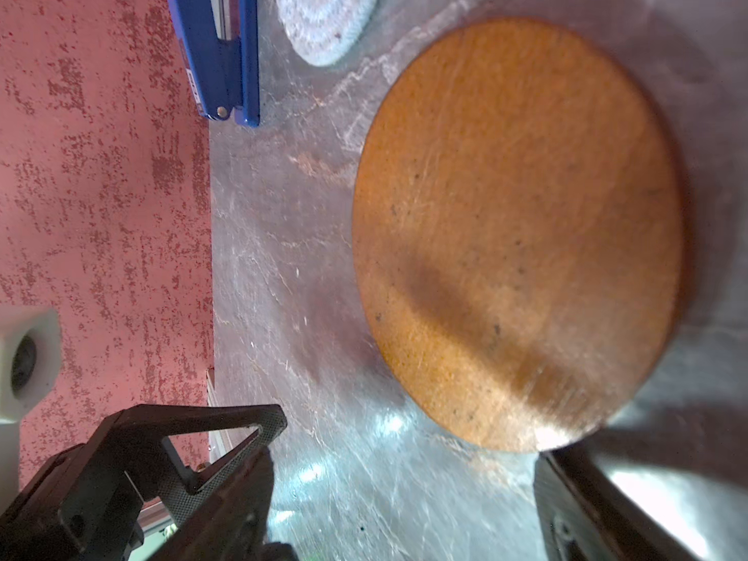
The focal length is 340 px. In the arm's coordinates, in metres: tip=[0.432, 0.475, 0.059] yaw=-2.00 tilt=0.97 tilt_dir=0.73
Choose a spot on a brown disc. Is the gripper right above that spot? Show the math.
Brown disc: pixel (519, 247)
Going straight down, the gripper lands at: (457, 434)
Offset right in the picture ≈ 0.020 m
Offset up in the picture ≈ 0.057 m
Picture right, in the arm's axes = (cos(yaw), sin(yaw)) = (cos(-2.00), sin(-2.00)) = (-0.416, -0.909)
Picture up, in the arm's axes = (-sin(yaw), cos(yaw)) = (0.909, -0.416)
Move = offset right · picture right + offset up · picture up = 0.020 · (-0.416, -0.909) + 0.057 · (0.909, -0.416) = (0.043, -0.042) m
New position = tip + move = (0.432, 0.475) + (0.043, -0.042) = (0.475, 0.433) m
Distance to move = √(0.043² + (-0.042)²) = 0.060 m
Lined up (within 0.02 m)? 0.060 ≥ 0.02, so no
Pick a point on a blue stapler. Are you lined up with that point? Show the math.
Blue stapler: pixel (213, 3)
Going straight down, the gripper lands at: (457, 434)
Offset right in the picture ≈ -0.184 m
Offset up in the picture ≈ 0.190 m
Picture right, in the arm's axes = (cos(yaw), sin(yaw)) = (cos(-2.00), sin(-2.00)) = (-0.416, -0.909)
Picture up, in the arm's axes = (-sin(yaw), cos(yaw)) = (0.909, -0.416)
Move = offset right · picture right + offset up · picture up = -0.184 · (-0.416, -0.909) + 0.190 · (0.909, -0.416) = (0.249, 0.088) m
New position = tip + move = (0.432, 0.475) + (0.249, 0.088) = (0.681, 0.563) m
Distance to move = √(0.249² + 0.088²) = 0.264 m
Lined up (within 0.02 m)? 0.264 ≥ 0.02, so no
